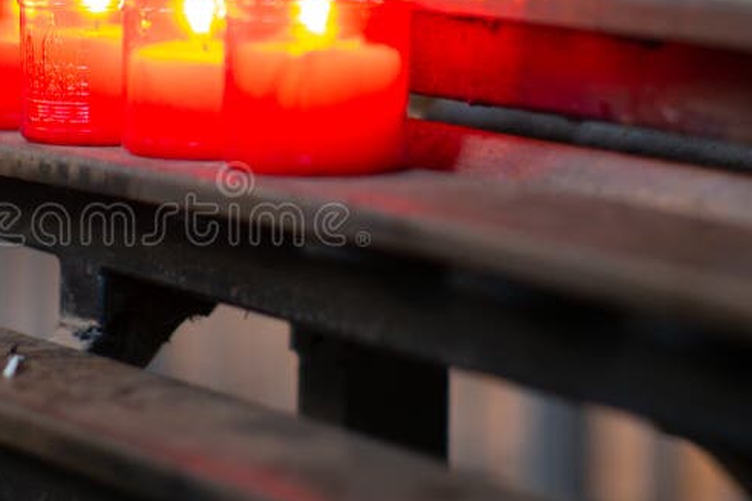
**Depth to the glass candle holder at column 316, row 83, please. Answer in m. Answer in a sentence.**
Measured from the camera, the glass candle holder at column 316, row 83 is 0.982 meters away.

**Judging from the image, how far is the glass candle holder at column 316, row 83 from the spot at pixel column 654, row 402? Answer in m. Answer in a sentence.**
Between the glass candle holder at column 316, row 83 and the spot at pixel column 654, row 402, the distance is 0.197 meters.

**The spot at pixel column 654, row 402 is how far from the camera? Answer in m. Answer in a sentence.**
The z-distance from the camera to the spot at pixel column 654, row 402 is 0.836 meters.

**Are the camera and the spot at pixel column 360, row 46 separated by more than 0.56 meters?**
Yep.

